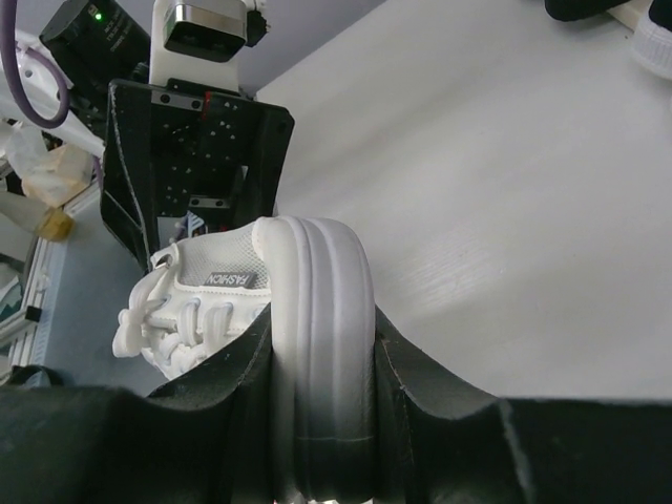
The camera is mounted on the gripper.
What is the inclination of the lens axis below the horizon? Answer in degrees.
50 deg
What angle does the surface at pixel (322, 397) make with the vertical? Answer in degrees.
59 deg
